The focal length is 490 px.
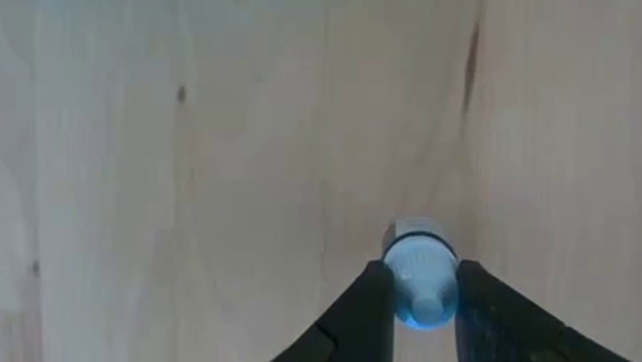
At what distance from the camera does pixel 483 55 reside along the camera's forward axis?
0.141 metres

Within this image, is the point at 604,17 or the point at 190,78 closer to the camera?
the point at 604,17

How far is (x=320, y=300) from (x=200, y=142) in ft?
0.201

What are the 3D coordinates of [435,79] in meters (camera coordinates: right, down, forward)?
(0.034, -0.030, 0.143)

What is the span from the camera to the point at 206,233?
0.157 m

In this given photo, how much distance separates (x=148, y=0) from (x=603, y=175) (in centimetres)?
14.6

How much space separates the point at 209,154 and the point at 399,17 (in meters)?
0.071

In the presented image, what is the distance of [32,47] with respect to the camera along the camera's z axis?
0.165 meters

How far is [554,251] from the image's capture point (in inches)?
5.47

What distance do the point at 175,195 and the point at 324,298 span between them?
5.7 centimetres

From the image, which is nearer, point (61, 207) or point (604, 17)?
point (604, 17)

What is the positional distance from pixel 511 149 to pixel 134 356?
13.6 centimetres

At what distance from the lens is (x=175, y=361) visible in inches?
6.31

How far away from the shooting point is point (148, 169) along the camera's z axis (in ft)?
0.524

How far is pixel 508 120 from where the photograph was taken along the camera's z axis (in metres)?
0.140

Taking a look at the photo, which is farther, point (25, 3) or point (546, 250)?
point (25, 3)

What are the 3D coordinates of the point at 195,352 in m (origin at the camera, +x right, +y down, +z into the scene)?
(-0.040, 0.055, 0.159)

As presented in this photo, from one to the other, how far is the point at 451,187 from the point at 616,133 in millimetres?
50

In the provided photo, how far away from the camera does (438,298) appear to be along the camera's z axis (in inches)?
3.75

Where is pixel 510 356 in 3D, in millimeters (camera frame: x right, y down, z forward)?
(28, 26, 68)

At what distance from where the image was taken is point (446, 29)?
0.143m
